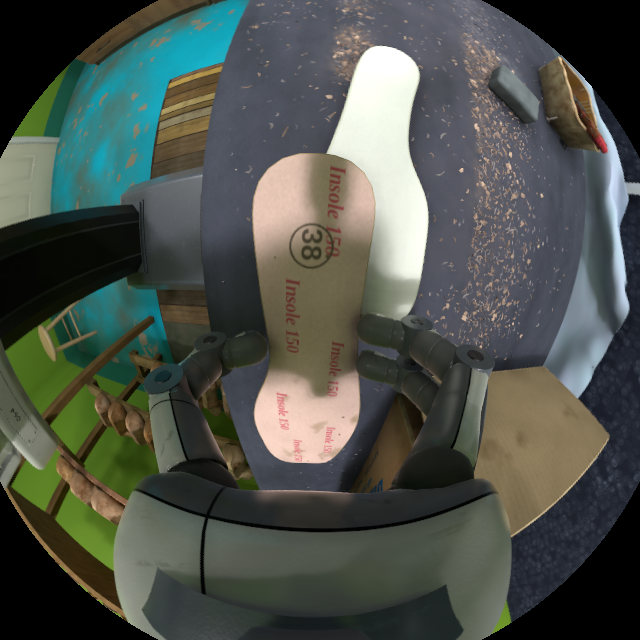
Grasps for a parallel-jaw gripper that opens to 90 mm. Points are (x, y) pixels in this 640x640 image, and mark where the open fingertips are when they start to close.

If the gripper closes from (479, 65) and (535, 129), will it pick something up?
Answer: Yes

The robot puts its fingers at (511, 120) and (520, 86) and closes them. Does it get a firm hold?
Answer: Yes

